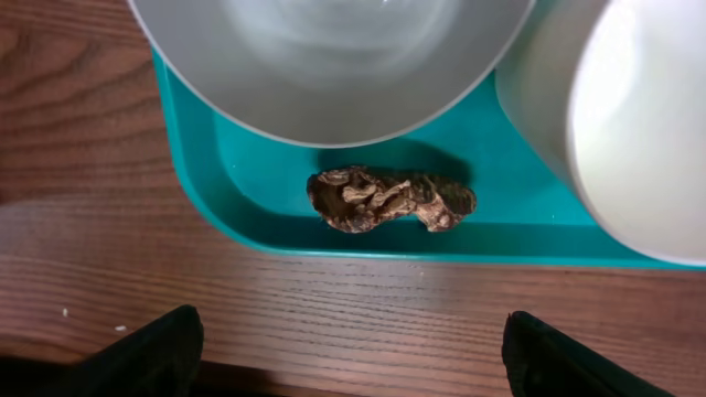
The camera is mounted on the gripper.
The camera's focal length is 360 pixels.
<question>Does the teal tray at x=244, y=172 lie closer than 7 cm to the tips of the claw? Answer yes or no.</question>
<answer>No</answer>
<question>What distance separates the white bowl at x=329, y=73 from the camera (cm)?</question>
<answer>14.5 cm</answer>
<question>How much should the hand move in the plane perpendicular to the gripper's axis to point right at the white bowl at x=329, y=73 (cm)?</question>
<answer>Left 0.9 cm / up 5.4 cm</answer>
